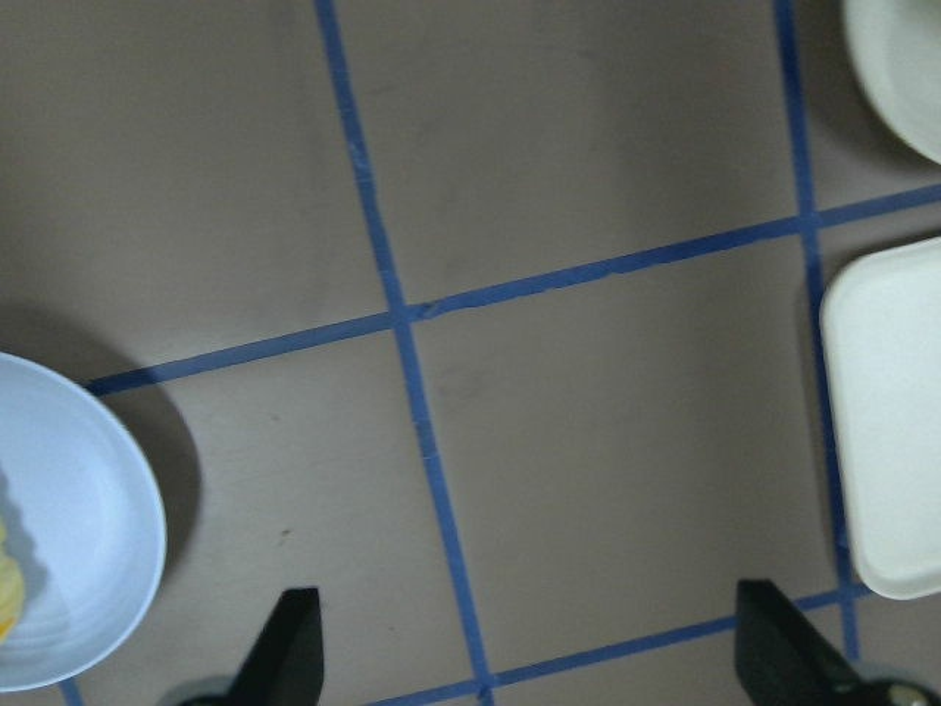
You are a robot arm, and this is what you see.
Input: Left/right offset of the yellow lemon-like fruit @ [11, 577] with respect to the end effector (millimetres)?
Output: 275 mm to the left, approximately.
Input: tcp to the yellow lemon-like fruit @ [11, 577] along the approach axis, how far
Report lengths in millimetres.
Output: Around 216 mm to go.
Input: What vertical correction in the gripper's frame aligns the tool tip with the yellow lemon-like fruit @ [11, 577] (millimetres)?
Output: Move 94 mm down.
